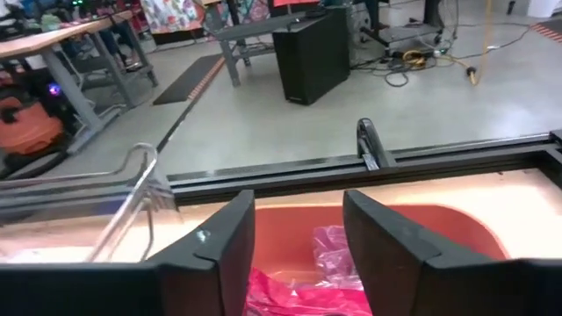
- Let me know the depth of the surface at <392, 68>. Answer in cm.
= 253.4
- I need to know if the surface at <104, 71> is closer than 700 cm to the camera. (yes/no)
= yes
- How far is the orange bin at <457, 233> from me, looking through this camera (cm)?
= 16.4
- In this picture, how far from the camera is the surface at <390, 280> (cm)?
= 7.3
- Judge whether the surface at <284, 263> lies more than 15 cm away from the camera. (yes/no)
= yes
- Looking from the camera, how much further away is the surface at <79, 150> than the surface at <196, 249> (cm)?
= 239.2
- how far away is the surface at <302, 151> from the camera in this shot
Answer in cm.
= 180.9
